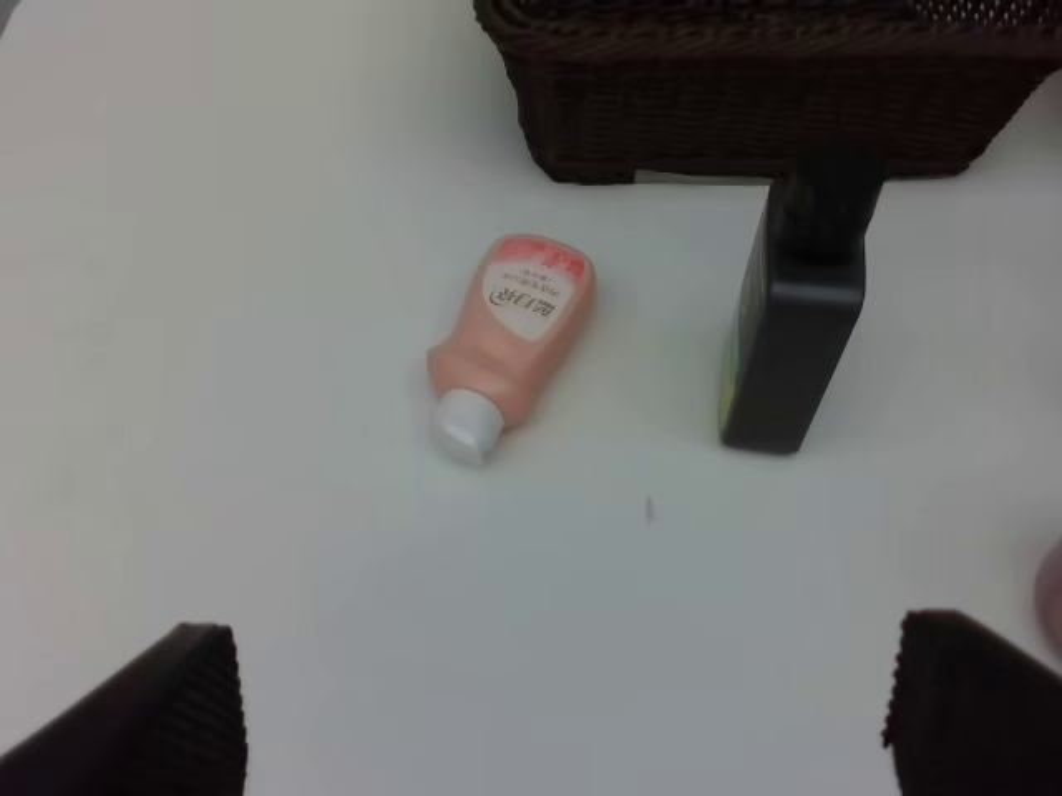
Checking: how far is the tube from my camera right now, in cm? 42.7 cm or so.
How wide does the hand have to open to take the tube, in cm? roughly 4.9 cm
